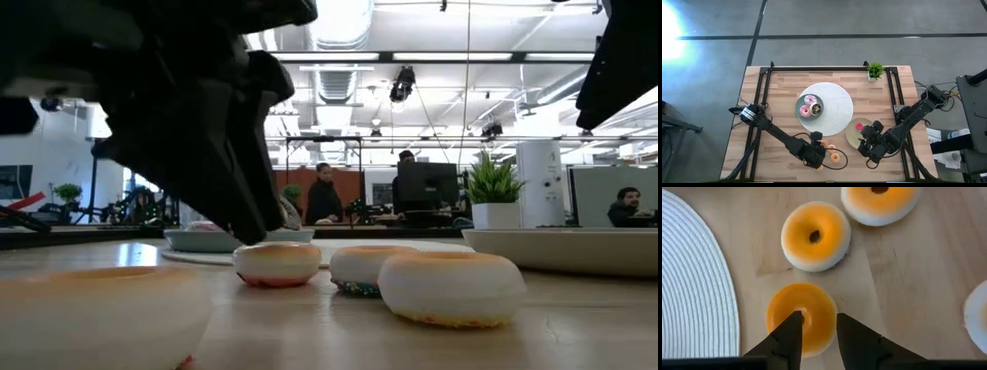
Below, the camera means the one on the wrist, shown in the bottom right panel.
Q: whats the distance gripper tips -> the white woven placemat at pixel (671,285)
Roughly is fine.
A: Roughly 16 centimeters.
